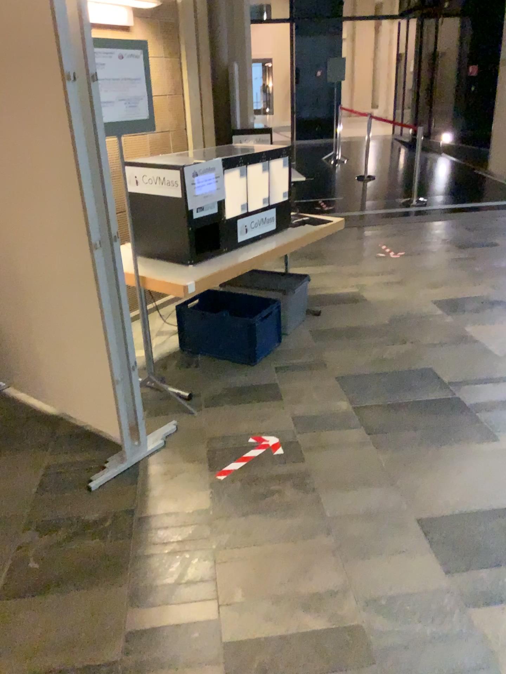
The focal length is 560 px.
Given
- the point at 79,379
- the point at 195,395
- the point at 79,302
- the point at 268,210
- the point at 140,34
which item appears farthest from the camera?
the point at 140,34

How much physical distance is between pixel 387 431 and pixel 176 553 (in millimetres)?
1215

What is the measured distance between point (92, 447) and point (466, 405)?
6.35 feet

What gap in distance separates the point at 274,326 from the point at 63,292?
1522mm

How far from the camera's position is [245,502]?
2328 millimetres

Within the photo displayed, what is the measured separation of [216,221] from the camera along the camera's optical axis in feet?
10.2

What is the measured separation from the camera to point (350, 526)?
2.17 metres

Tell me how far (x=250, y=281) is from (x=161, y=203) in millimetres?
1199

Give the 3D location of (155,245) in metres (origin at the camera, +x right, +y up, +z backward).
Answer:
(-0.53, 0.46, -3.07)

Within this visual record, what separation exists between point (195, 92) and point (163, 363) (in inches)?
89.5

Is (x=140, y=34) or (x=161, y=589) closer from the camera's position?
(x=161, y=589)

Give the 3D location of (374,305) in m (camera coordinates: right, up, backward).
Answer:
(0.95, 0.19, -4.36)

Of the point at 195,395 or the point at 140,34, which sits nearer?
the point at 195,395

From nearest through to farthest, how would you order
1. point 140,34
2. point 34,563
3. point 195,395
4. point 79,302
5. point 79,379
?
point 34,563
point 79,302
point 79,379
point 195,395
point 140,34

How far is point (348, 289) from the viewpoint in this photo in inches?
185

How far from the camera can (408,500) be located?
2.30 m

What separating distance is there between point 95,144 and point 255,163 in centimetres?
132

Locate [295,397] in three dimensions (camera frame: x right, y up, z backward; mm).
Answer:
(241, -379, -3125)

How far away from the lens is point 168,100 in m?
4.27

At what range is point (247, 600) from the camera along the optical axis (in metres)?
1.88

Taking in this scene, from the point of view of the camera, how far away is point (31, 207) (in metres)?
2.39

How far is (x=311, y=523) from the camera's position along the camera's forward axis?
219 centimetres

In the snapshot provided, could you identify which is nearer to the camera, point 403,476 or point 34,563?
point 34,563
